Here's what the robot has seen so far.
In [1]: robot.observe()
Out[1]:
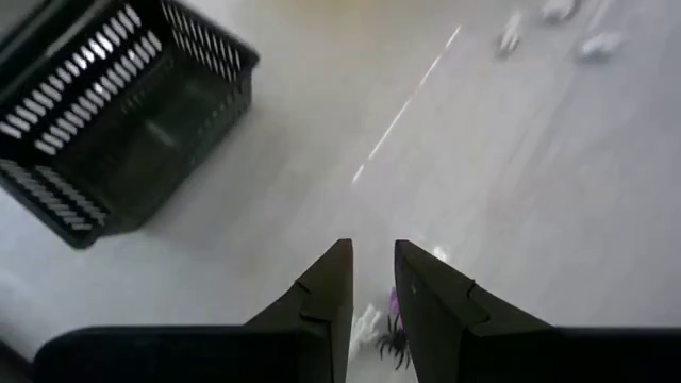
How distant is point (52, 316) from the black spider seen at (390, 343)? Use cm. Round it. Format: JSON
{"value_cm": 23}
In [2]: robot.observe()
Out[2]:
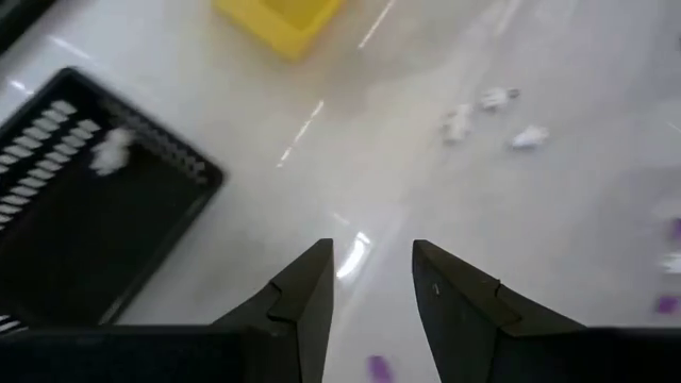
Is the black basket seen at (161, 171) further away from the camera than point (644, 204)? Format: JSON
{"value": false}
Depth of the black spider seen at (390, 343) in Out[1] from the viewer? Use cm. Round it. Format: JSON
{"value_cm": 23}
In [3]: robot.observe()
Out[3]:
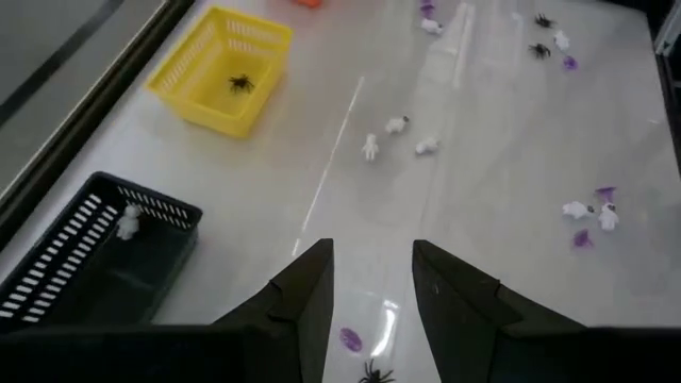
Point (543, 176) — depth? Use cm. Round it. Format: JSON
{"value_cm": 43}
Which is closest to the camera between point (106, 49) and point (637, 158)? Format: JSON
{"value": "point (637, 158)"}
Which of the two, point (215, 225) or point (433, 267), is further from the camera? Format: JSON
{"value": "point (215, 225)"}
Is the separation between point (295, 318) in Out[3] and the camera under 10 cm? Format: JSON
{"value": true}
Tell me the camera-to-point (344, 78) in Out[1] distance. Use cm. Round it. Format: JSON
{"value_cm": 28}
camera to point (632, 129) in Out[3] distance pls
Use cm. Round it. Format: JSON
{"value_cm": 48}
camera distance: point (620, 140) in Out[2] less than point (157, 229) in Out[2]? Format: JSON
{"value": false}
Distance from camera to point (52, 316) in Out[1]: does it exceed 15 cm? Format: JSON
{"value": true}
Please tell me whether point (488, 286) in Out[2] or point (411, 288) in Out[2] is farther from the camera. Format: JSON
{"value": "point (411, 288) in Out[2]"}
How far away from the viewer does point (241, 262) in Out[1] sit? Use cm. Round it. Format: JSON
{"value_cm": 24}
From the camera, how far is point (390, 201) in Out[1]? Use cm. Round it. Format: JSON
{"value_cm": 25}
